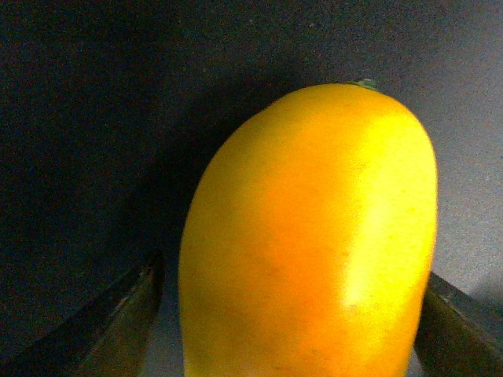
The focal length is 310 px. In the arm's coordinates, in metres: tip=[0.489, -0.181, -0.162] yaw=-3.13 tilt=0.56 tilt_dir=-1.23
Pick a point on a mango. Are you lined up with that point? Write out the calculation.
Mango: at (314, 228)
Spot straight below the gripper: (276, 262)
Error right in the picture ≈ 0.012 m
Error up in the picture ≈ 0.015 m
Picture right, in the arm's axes = (cos(yaw), sin(yaw)) = (cos(-3.13), sin(-3.13)) = (-1.000, -0.012)
Picture up, in the arm's axes = (-sin(yaw), cos(yaw)) = (0.012, -1.000)
Move = error right × picture right + error up × picture up = 0.012 × (-1.000, -0.012) + 0.015 × (0.012, -1.000) = (-0.012, -0.015) m
Target = tip + move = (0.489, -0.181) + (-0.012, -0.015) = (0.477, -0.196) m
Length of the move = √((-0.012)² + (-0.015)²) = 0.019 m
Lined up (within 0.02 m)? 0.019 < 0.02, so yes
